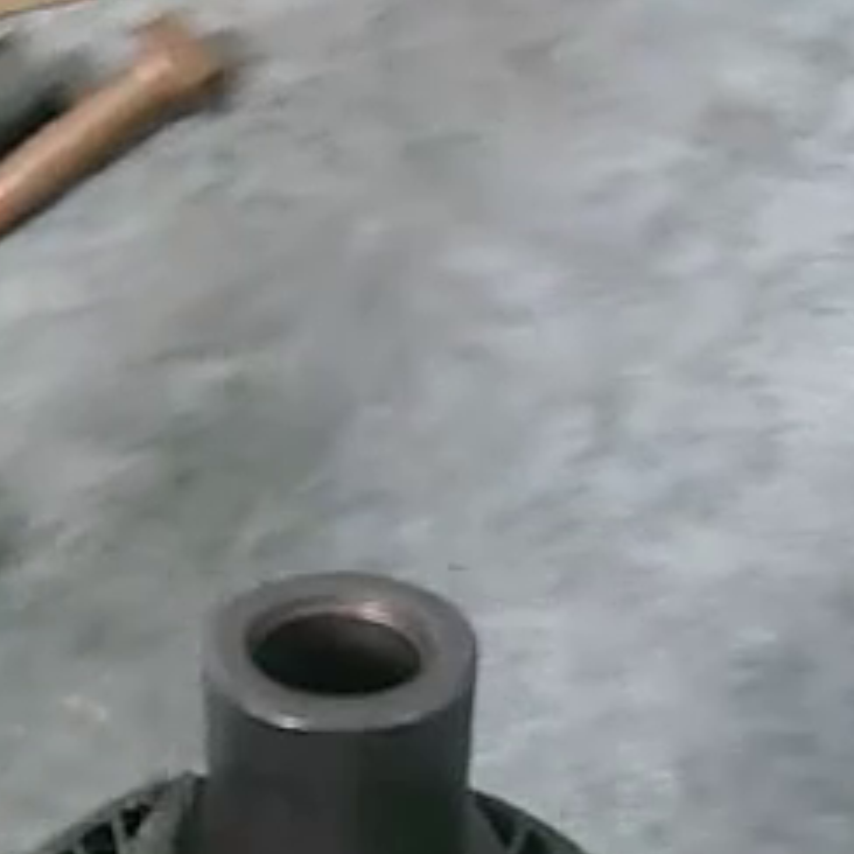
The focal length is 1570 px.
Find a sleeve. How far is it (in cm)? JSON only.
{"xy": [341, 785], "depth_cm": 10.8}
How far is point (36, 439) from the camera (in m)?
0.27
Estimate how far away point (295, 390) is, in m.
0.27
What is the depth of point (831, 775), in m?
0.22
